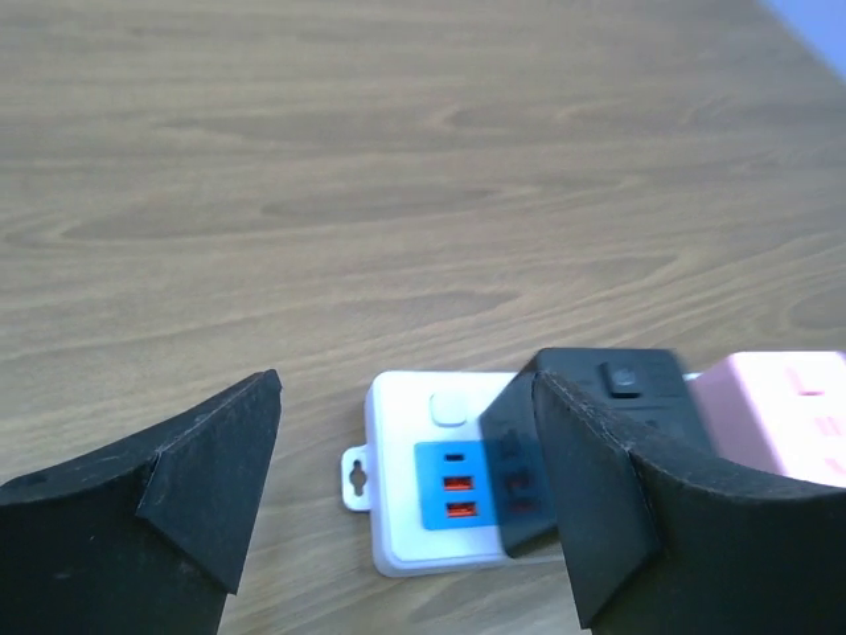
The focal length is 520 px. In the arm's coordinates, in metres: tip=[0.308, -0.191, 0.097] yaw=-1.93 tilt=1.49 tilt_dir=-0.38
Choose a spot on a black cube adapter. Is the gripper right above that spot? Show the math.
Black cube adapter: at (621, 423)
Going straight down, the gripper lands at: (373, 458)
Offset right in the picture ≈ 0.034 m
Offset up in the picture ≈ -0.031 m (measured in the arm's xy plane; from this camera angle, the point appears above the landing spot)
Picture right, in the arm's axes = (cos(yaw), sin(yaw)) = (cos(-1.93), sin(-1.93)) = (-0.352, -0.936)
Picture up, in the arm's axes = (-sin(yaw), cos(yaw)) = (0.936, -0.352)
Move = offset right × picture right + offset up × picture up = 0.034 × (-0.352, -0.936) + (-0.031) × (0.936, -0.352) = (-0.041, -0.021) m
New position = tip + move = (0.308, -0.191) + (-0.041, -0.021) = (0.267, -0.212) m
Length of the move = √((-0.041)² + (-0.021)²) = 0.046 m
Lined up (within 0.02 m)? 0.046 ≥ 0.02, so no
